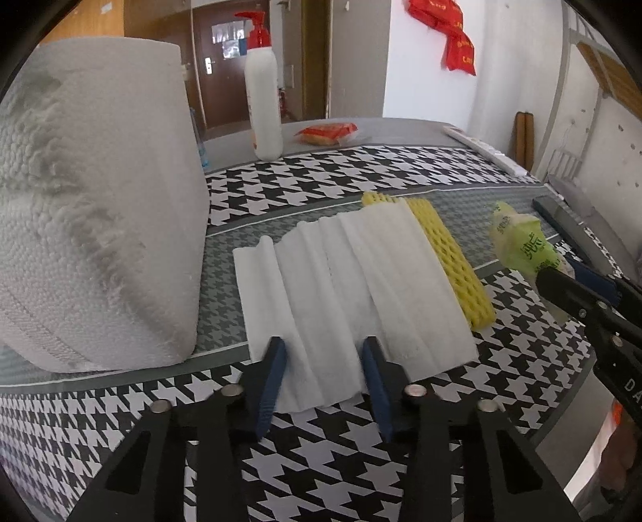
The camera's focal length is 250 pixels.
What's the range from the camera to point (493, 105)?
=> 112.5 cm
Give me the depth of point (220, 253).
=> 17.6 cm
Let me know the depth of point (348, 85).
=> 128.6 cm
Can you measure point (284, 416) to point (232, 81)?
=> 380.1 cm
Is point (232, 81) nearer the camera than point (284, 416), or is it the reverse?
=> point (284, 416)
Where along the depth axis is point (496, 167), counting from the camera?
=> 31.3 cm
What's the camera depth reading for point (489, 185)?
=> 26.1 cm
